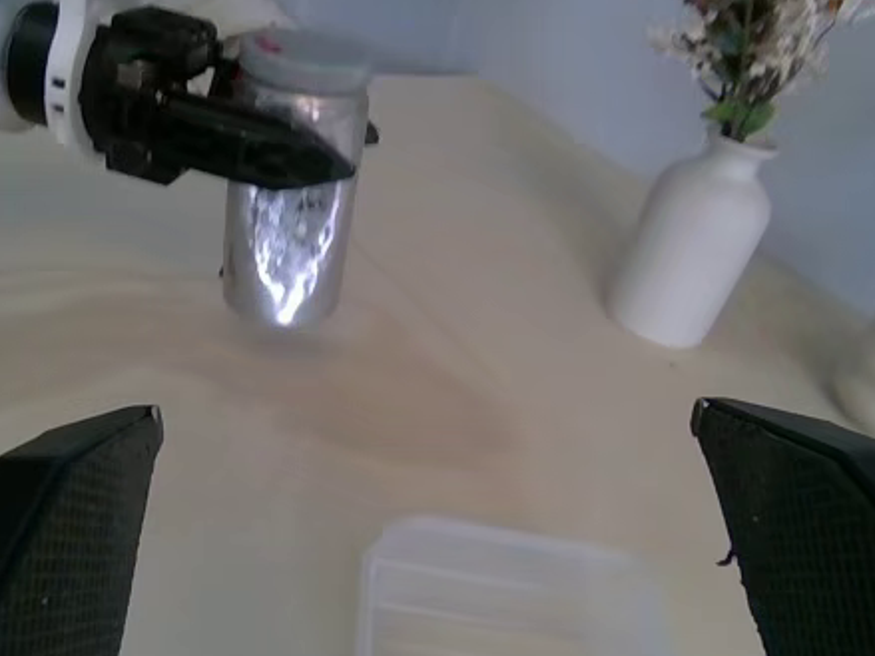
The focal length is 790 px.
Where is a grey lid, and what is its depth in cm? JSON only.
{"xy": [313, 62], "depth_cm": 32.1}
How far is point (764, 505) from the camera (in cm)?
8.6
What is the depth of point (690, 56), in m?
0.461
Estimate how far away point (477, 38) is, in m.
0.932
